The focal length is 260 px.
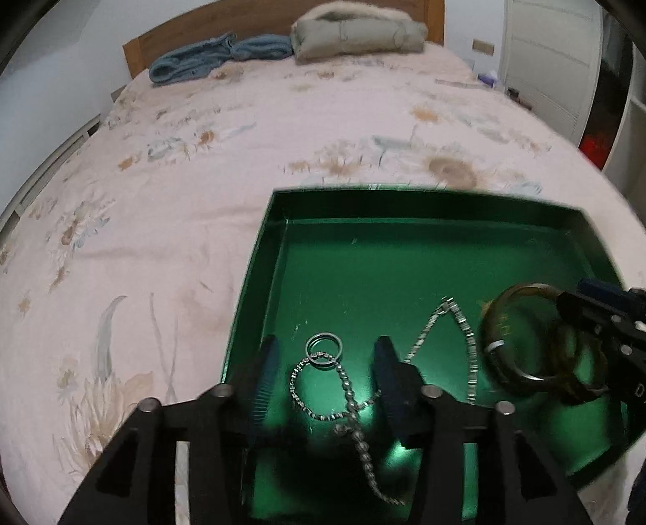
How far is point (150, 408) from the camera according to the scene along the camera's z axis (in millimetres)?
60

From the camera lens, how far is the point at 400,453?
9.8 cm

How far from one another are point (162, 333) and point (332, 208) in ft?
0.509

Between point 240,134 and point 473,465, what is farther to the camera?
point 240,134

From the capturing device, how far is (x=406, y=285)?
15.9 cm

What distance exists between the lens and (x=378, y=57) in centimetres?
71.6

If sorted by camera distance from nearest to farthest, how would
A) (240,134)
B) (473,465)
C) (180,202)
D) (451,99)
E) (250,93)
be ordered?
(473,465), (180,202), (240,134), (451,99), (250,93)

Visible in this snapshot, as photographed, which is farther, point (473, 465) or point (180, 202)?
point (180, 202)

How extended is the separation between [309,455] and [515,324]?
148 mm

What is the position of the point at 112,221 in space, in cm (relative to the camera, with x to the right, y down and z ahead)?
(-27.3, -5.7, 24.7)

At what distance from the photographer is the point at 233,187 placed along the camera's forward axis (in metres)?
0.245

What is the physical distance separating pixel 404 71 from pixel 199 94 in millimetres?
698

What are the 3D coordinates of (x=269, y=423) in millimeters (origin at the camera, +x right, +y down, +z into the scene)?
(-29, 84, 114)

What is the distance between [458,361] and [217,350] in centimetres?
14.2

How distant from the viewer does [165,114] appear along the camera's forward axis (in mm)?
585

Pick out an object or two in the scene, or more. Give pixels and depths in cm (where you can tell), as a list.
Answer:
- bangle (513, 336)
- green tray (279, 223): 18.8 cm
- small silver ring (324, 350)
- beaded silver chain (351, 405)
- silver chain necklace (462, 323)

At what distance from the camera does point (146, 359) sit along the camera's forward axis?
0.136 metres

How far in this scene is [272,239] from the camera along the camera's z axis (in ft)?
0.576
